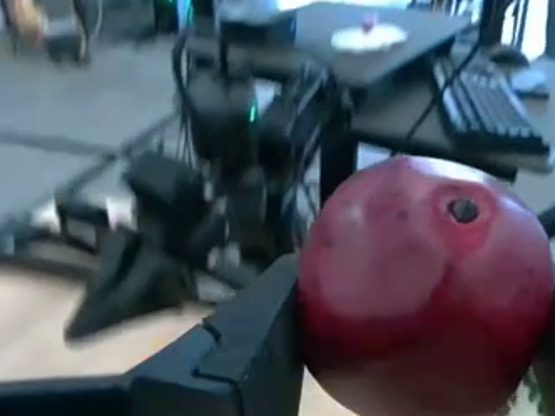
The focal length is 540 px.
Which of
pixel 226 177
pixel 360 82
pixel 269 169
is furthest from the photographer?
pixel 360 82

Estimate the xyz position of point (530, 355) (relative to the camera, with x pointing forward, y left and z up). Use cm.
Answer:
(8.2, -4.0, -2.4)

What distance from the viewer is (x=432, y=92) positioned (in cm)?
103.7

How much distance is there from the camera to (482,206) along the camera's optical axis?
0.264ft

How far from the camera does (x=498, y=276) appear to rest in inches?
3.00

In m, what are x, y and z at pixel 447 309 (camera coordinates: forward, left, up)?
(0.076, -0.024, -0.015)

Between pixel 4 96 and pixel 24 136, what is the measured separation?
66.4 cm

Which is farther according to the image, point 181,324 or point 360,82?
point 360,82

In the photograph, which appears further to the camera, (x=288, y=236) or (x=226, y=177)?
(x=288, y=236)

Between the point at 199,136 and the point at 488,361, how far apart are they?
0.39 meters

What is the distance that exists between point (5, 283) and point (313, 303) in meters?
0.72

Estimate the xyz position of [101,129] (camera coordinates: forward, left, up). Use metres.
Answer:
(3.179, 0.960, 0.441)

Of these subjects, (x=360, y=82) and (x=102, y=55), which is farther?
(x=102, y=55)

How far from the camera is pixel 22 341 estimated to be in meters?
0.63

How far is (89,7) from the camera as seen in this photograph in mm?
4250

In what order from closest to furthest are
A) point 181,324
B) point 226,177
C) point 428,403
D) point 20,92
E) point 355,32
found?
point 428,403
point 226,177
point 181,324
point 355,32
point 20,92

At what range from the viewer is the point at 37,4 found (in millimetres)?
4205

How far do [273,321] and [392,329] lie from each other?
0.02 m

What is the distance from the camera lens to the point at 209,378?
0.06m

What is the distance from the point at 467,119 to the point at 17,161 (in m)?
2.62

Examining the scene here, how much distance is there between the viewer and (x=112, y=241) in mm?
435

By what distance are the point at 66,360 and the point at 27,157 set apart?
262.1 centimetres

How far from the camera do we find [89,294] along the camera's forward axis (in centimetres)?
40.6
